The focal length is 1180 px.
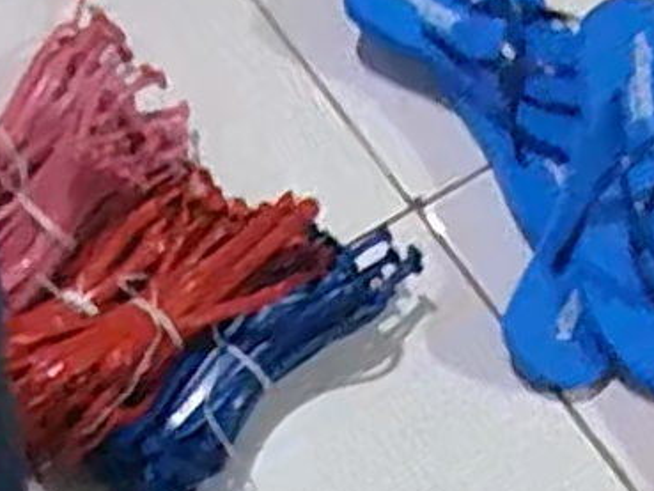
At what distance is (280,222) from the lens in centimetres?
69.1

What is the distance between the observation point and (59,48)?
78.8 cm

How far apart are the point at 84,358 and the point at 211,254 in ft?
0.319

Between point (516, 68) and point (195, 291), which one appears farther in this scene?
point (516, 68)

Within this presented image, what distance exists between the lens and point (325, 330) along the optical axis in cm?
70.7

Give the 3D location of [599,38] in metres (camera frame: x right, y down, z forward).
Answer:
(0.172, -0.130, 0.745)

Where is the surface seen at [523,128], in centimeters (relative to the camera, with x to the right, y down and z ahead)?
(12.9, -7.6, 77.3)

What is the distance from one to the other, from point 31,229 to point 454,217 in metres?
0.271

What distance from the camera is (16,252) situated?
71.2cm

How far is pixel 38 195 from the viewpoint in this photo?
0.720 metres

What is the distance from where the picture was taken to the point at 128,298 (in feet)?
2.252

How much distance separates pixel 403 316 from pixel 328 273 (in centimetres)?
6.6

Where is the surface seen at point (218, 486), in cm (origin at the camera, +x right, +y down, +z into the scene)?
(-6.3, 14.1, 68.5)

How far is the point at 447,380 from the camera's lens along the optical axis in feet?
2.383

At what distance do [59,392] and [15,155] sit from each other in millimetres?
178

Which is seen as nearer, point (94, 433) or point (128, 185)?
point (94, 433)

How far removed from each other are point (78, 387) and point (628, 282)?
1.075 feet

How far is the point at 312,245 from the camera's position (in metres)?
0.696

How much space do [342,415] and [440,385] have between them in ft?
0.209

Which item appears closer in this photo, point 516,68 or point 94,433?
point 94,433

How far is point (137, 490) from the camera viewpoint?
66.5cm
